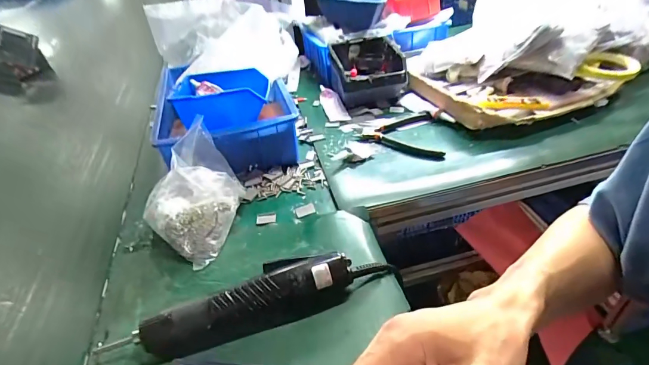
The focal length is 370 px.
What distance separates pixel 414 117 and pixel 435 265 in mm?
638

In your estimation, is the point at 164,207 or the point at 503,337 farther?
the point at 164,207

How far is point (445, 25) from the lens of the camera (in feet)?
2.477

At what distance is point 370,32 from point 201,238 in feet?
1.686

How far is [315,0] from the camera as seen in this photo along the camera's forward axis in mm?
710

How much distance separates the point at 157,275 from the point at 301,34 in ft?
1.905

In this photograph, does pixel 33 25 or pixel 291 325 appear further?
pixel 33 25

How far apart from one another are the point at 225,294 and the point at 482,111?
43.9 cm

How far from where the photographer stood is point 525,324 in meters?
0.224

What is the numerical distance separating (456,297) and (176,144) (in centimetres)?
85.5

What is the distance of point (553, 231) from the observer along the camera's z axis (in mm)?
362

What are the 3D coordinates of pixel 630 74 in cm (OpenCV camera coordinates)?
(46.9, -16.6, 56.2)

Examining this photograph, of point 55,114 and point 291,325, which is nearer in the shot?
point 291,325

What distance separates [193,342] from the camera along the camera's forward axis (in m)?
0.329

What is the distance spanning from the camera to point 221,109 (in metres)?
0.484

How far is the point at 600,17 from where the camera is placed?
66.7 centimetres

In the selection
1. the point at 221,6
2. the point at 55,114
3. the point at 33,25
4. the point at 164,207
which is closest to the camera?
the point at 164,207

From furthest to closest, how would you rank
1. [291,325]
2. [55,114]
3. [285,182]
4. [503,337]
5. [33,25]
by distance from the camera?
[33,25] > [55,114] > [285,182] > [291,325] > [503,337]

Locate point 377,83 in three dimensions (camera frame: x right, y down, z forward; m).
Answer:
(0.092, -0.171, 0.632)

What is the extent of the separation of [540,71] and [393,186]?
1.087 ft

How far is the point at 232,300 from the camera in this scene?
337 millimetres

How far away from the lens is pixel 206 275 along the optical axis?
0.402m

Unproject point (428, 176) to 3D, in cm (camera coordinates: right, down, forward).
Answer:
(14.7, -0.9, 51.8)
